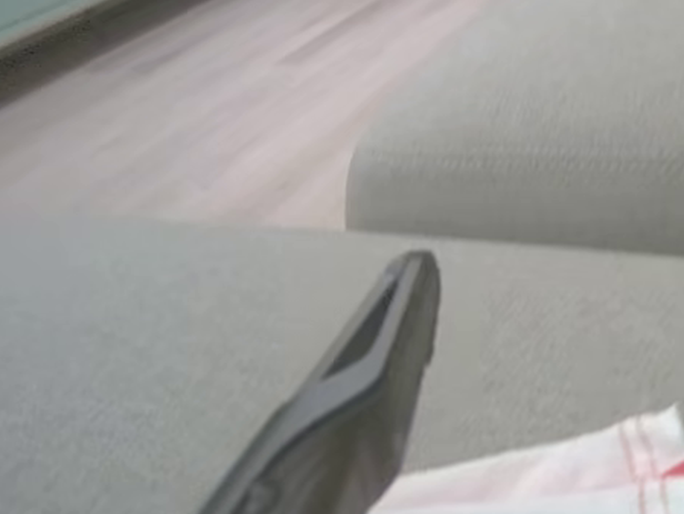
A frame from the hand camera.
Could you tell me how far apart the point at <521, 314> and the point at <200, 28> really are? 236 cm
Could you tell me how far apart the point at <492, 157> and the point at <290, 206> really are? 82 cm
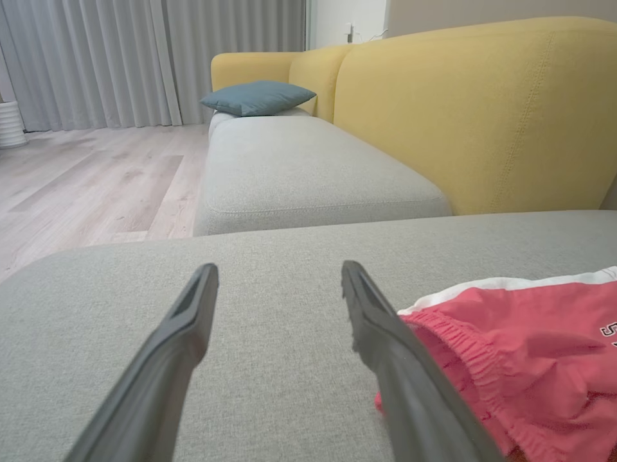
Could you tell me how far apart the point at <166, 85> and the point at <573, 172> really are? 357 cm
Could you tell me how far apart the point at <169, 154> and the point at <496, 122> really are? 218 cm
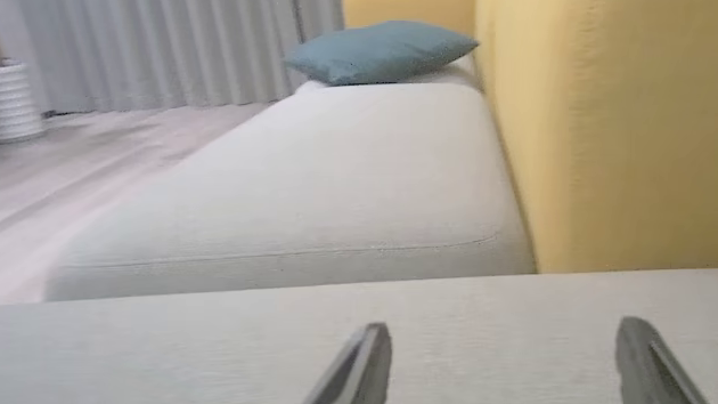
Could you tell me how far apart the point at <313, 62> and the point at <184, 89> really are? 246 cm
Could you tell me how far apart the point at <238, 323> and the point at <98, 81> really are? 412 cm
